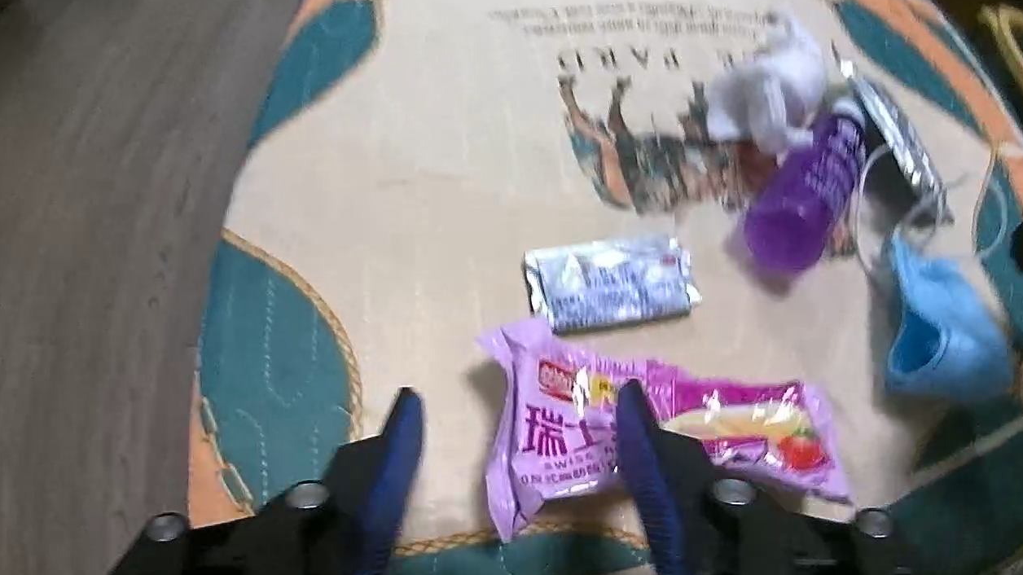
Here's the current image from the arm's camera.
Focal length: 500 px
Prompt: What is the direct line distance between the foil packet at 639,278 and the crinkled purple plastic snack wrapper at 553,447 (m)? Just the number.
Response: 0.068

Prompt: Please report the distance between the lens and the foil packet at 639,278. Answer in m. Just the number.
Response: 0.167

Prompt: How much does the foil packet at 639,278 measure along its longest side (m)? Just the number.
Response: 0.057

